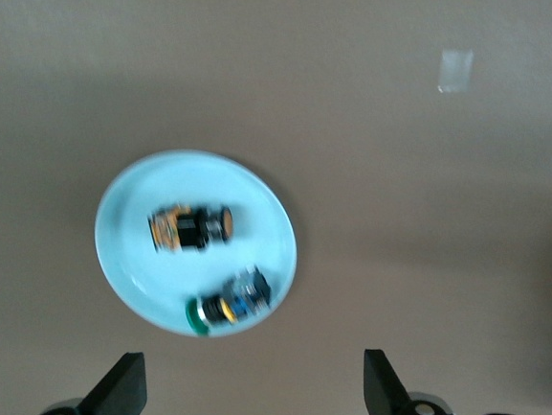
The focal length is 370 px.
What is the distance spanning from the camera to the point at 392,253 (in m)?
0.354

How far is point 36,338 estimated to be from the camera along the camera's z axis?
402mm

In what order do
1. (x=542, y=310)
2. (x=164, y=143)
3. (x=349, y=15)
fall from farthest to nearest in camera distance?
(x=542, y=310), (x=164, y=143), (x=349, y=15)

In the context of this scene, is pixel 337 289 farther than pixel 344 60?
Yes

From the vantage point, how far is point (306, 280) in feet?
1.206

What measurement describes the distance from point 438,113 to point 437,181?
0.195ft

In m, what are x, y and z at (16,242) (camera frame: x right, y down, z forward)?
(-0.255, 0.035, 0.363)

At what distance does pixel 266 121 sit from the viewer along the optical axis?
0.317 metres

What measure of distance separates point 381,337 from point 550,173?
0.731 feet

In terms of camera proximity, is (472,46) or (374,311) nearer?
(472,46)

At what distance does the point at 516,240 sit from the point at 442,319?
0.107 meters

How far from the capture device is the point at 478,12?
0.931 feet

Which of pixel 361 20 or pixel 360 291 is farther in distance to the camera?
pixel 360 291

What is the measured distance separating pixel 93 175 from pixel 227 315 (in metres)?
0.176

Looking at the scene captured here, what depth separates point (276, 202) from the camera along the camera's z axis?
1.065 feet

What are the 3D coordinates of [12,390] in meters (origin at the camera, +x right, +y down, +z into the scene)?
(-0.308, 0.214, 0.429)

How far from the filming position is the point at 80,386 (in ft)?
1.392

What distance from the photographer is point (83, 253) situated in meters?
0.366

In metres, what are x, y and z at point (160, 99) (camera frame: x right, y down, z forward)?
(-0.097, -0.091, 0.314)

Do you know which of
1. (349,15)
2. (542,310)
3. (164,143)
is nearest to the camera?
(349,15)

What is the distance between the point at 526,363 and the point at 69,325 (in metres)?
0.498

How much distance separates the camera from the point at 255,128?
0.320 m

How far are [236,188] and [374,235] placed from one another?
13.6cm
